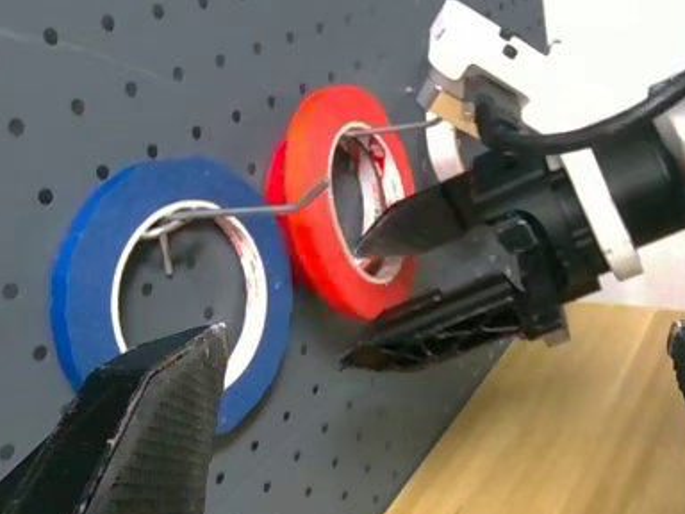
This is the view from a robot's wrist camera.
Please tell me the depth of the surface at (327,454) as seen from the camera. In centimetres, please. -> It's about 40.9 cm away.
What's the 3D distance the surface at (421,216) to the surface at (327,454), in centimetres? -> Straight line: 16.9 cm.
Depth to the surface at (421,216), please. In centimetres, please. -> The surface at (421,216) sits about 31.6 cm away.
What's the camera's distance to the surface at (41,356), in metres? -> The camera is 0.253 m from the surface at (41,356).
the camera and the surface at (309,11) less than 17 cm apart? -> No
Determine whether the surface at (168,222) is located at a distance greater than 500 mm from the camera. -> No
